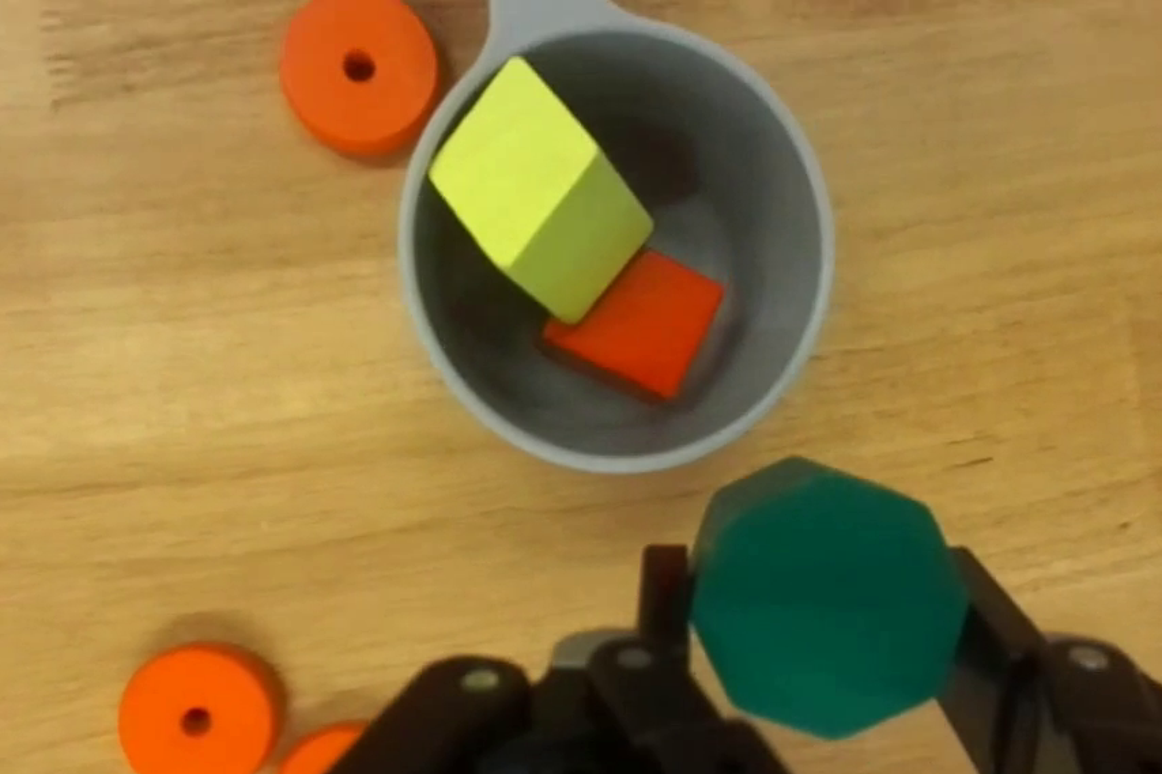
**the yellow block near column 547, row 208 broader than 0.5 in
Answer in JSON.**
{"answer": true}

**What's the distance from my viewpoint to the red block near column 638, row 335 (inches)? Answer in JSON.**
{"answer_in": 8.7}

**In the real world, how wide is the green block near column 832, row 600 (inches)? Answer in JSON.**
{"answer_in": 1.7}

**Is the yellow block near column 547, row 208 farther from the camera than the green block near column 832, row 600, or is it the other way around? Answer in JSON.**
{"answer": "yellow block"}

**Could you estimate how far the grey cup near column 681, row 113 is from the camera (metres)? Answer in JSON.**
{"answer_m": 0.221}

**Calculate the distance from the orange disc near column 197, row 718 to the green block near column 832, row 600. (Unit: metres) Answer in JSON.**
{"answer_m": 0.169}

